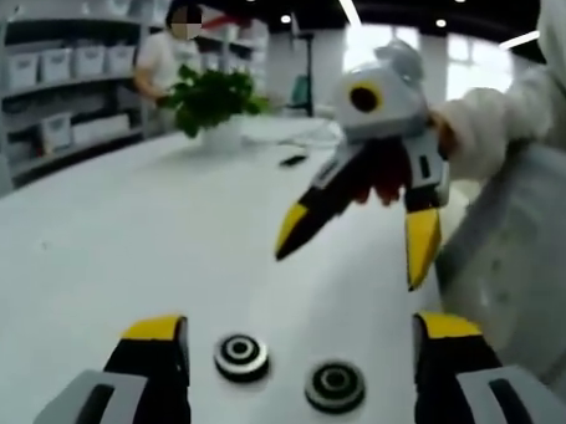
**Q: distance between the surface at (368, 366) and the surface at (105, 96), in centimetres? Format: JSON**
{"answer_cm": 308.6}

**what depth is the surface at (131, 163) at
In centimetres, please. Format: JSON**
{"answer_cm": 79.1}

**The surface at (368, 366) or the surface at (281, 272), which one's closer? Format: JSON**
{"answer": "surface at (368, 366)"}

